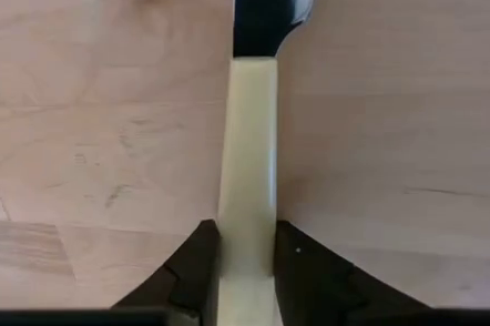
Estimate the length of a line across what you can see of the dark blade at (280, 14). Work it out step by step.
True span ≈ 1.6 cm
Opposite edges: (234, 14), (308, 14)
Span in pixels = 308 − 234 = 74 px
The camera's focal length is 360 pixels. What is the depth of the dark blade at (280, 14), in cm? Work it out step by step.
Distance from the camera = focal length × true span / span in pixels = 360 × 1.6 / 74 = 7.8 cm
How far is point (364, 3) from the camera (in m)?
0.074
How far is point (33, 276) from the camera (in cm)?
16.0
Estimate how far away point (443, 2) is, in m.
0.070
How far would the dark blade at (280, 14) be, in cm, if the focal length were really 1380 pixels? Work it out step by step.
Distance from the camera = focal length × true span / span in pixels = 1380 × 1.6 / 74 = 29.8 cm
